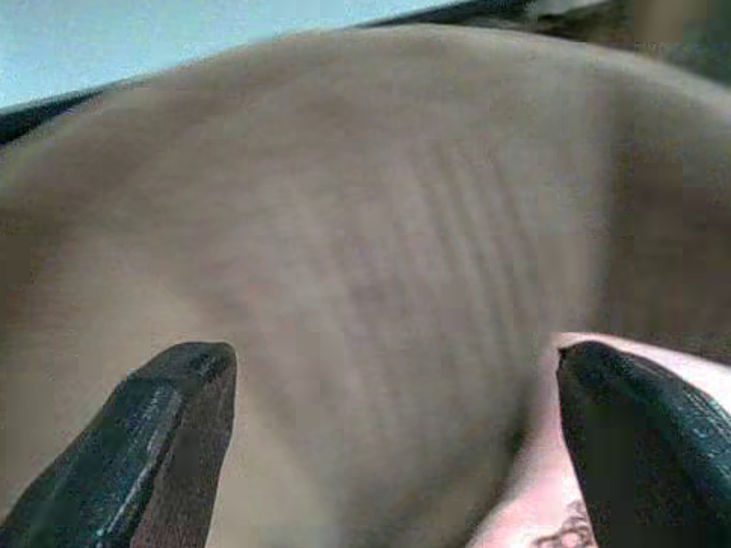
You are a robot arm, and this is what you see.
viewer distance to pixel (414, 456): 50 cm.
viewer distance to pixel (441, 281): 50 cm.
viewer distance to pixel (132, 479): 6 cm.
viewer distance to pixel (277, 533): 36 cm.
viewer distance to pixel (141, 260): 34 cm.
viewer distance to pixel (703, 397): 8 cm.
